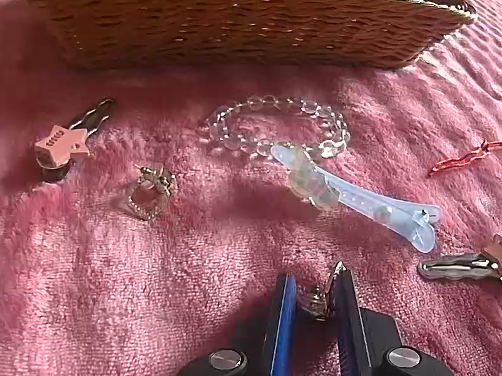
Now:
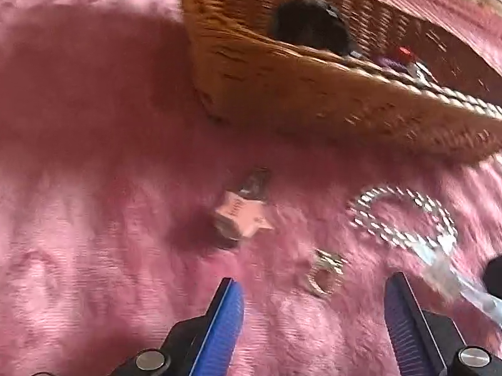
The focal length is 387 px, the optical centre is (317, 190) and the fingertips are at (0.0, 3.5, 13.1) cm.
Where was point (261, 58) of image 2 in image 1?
out of view
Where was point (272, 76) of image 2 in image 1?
[89, 5]
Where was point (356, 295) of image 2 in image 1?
[188, 214]
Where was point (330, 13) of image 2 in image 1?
out of view
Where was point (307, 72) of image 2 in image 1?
out of view
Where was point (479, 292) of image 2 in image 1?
[370, 197]
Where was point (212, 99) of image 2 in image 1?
[66, 50]
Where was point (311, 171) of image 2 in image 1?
[165, 95]
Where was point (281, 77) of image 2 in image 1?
[97, 3]
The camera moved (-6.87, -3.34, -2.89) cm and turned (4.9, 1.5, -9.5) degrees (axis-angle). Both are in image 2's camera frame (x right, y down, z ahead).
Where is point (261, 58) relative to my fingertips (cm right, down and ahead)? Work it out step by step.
In image 1: out of view, so can't triangulate
Estimated depth ≈ 15.4 cm
Right of the camera ≈ -2.3 cm
Down from the camera ≈ -5.5 cm
Offset = (right, down, depth) - fingertips = (-2.3, -5.5, 15.4) - (0.0, 3.5, 13.1) = (-2.3, -9.0, 2.3) cm
Between the fingers? no
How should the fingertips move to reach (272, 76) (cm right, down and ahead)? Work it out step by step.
In image 1: (89, 5)
Lens distortion: too large to triangulate
Estimated depth ≈ 16.8 cm
Right of the camera ≈ -2.0 cm
Down from the camera ≈ -5.1 cm
Offset = (right, down, depth) - fingertips = (-2.0, -5.1, 16.8) - (0.0, 3.5, 13.1) = (-2.0, -8.6, 3.7) cm
Between the fingers? no
